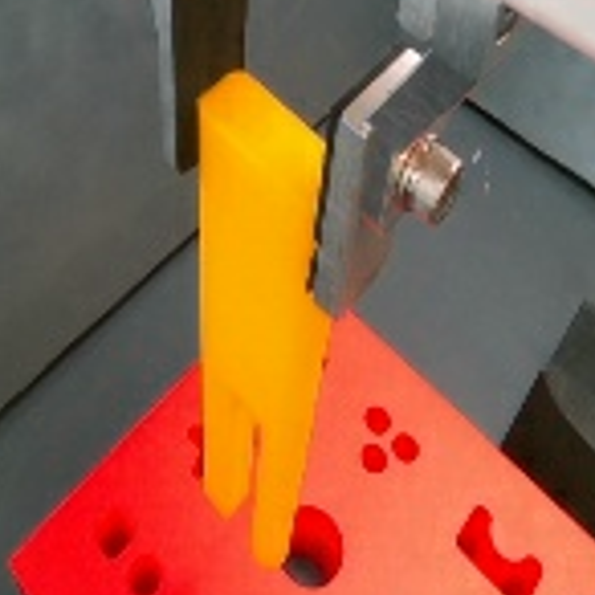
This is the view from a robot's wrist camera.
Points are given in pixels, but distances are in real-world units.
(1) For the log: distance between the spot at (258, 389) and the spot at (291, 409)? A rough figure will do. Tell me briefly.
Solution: Somewhere around 1 cm.
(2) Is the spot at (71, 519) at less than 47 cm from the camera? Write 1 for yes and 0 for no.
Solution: 1
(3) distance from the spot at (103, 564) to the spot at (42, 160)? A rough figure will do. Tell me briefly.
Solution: About 21 cm apart.
